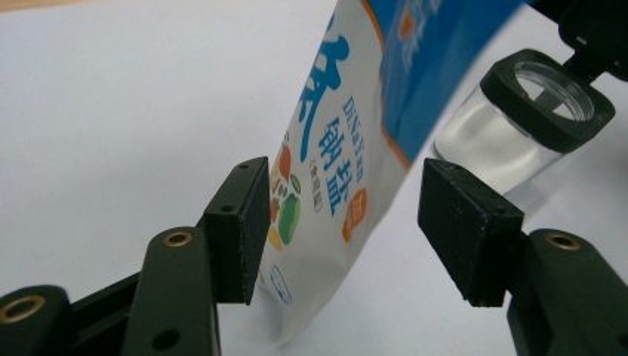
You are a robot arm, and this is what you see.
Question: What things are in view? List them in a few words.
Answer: Printed bag, clear jar with black top, black gripper jaws, white surface

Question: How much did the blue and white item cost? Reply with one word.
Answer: Unknown

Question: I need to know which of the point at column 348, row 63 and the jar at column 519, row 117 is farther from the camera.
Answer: jar at column 519, row 117

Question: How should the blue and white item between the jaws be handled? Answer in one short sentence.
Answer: Squeeze it gently and keep any open end up so nothing spills.

